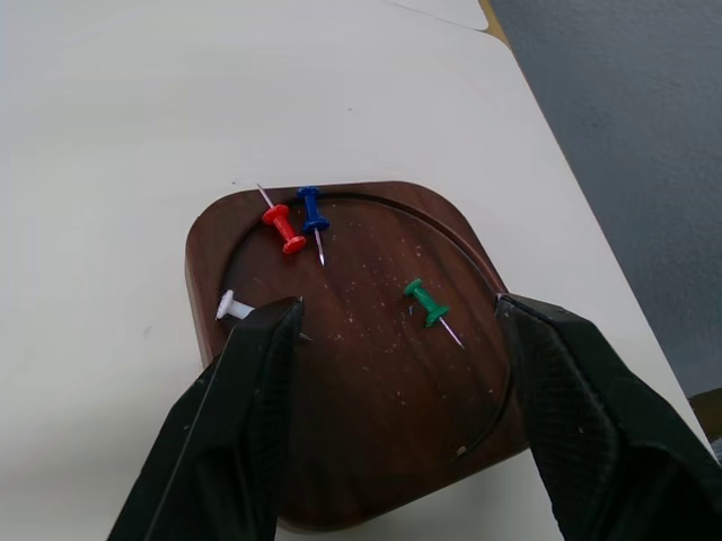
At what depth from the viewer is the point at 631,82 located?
1.279ft

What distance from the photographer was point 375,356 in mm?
118

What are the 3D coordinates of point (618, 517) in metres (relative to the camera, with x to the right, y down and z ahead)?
(0.037, 0.034, 0.061)

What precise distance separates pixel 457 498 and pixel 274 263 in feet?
0.26

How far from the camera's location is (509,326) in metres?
0.11

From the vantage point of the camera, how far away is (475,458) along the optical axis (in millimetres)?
110

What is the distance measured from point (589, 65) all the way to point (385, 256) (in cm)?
40.2

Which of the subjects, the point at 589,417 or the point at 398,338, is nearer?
the point at 589,417

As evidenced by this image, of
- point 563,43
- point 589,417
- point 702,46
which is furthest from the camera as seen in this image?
point 563,43

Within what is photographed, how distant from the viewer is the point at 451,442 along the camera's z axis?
0.11 metres

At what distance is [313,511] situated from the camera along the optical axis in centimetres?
8.9

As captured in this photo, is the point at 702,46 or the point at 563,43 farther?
the point at 563,43

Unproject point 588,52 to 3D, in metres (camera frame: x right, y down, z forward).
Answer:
(0.223, -0.210, 0.416)

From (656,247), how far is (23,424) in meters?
0.49

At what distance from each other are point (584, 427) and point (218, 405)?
0.05m

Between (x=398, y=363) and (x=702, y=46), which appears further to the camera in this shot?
(x=702, y=46)

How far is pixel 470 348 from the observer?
129mm

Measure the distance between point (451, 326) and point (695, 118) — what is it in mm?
368

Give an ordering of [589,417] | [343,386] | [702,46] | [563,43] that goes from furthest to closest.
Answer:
1. [563,43]
2. [702,46]
3. [343,386]
4. [589,417]

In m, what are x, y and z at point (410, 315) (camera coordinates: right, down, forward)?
(0.016, 0.013, 0.130)

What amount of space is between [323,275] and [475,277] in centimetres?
5.3

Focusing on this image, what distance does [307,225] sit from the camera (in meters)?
0.13

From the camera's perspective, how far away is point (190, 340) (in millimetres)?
117
